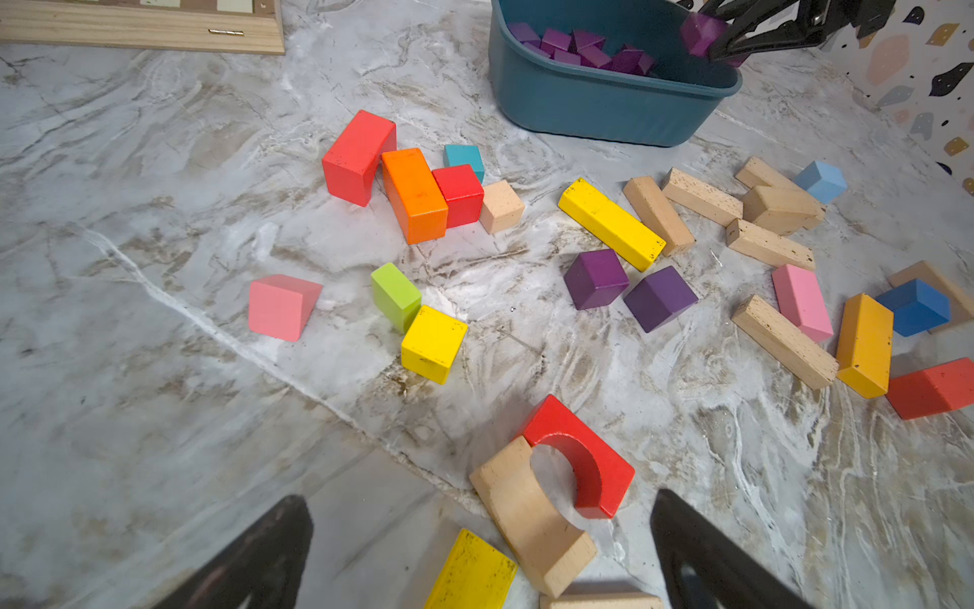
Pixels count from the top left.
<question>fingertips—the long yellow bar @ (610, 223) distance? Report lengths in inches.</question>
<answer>9.6</answer>
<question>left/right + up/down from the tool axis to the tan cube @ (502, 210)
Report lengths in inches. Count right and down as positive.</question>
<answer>(+0.6, -1.5)</answer>
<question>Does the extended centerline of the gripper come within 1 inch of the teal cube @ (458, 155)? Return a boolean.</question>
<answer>false</answer>
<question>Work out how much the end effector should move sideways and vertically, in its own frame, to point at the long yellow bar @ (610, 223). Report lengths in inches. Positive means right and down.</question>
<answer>(+4.1, -1.0)</answer>
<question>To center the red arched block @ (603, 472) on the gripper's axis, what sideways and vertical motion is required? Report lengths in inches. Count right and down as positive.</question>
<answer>(+2.5, +2.3)</answer>
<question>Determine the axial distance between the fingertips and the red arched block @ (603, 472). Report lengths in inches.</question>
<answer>2.4</answer>
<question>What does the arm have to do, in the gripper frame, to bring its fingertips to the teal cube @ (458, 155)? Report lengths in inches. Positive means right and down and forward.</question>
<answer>(-0.7, -2.8, +9.6)</answer>
